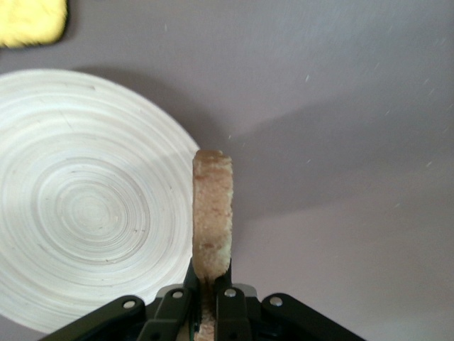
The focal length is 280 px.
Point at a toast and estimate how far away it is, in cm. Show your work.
Location: (212, 213)
Endpoints: (193, 245), (230, 245)
Size in the image = 230 − 193 = 37 px
Physical size ≈ 1.7 cm
Depth = focal length × physical size / size in the image = 280 × 1.7 / 37 = 12.9 cm
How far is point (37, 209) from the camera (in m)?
0.291
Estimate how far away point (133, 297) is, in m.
0.113
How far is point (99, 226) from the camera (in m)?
0.304
